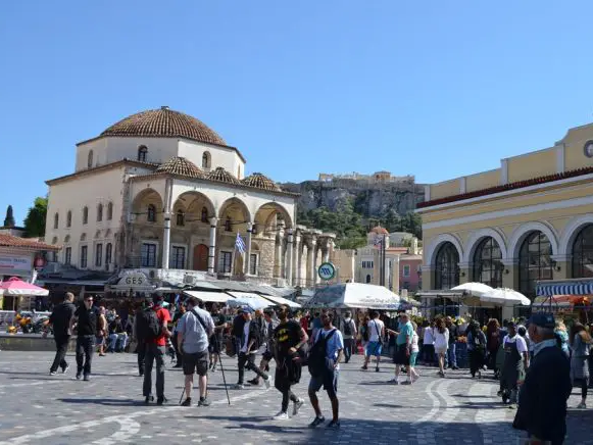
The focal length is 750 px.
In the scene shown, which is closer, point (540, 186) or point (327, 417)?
point (327, 417)

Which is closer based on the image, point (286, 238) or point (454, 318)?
point (454, 318)

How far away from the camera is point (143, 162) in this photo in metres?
45.7

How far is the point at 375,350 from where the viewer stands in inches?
819

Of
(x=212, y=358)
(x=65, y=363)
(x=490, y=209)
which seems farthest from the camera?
(x=490, y=209)

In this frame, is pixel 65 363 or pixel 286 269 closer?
pixel 65 363

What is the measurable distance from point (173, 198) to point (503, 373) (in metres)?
32.4

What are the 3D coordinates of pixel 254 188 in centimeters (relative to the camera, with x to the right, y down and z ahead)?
(-262, -214, 4718)

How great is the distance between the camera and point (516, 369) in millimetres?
12702

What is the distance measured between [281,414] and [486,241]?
2369 cm

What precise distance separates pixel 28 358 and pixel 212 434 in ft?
41.0

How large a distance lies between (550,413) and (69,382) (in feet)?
33.6

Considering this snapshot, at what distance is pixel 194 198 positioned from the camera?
47401 millimetres

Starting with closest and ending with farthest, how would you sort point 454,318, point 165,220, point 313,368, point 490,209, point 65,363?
point 313,368 < point 65,363 < point 454,318 < point 490,209 < point 165,220

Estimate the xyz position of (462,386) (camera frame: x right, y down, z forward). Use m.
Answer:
(3.63, 3.58, 16.39)

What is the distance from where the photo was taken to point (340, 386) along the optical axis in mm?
15190

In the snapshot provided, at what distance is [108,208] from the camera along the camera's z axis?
46.4 m

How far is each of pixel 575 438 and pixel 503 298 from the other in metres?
13.8

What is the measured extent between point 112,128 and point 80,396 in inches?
1566

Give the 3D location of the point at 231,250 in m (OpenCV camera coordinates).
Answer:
(-4.30, 1.85, 49.74)

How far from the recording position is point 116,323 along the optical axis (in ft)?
82.2

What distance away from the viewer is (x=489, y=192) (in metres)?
31.3

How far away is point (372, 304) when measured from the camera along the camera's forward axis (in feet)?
77.7
